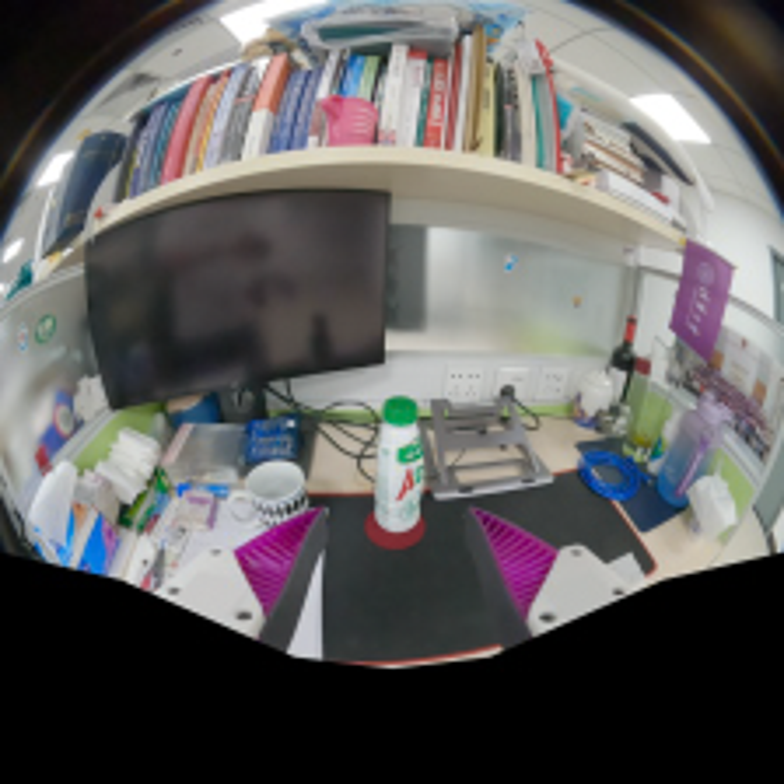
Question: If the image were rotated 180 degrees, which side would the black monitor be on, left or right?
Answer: right

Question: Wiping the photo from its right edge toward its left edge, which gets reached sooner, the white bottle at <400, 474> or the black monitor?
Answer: the white bottle

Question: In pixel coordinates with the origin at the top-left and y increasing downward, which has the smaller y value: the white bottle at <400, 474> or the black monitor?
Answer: the black monitor

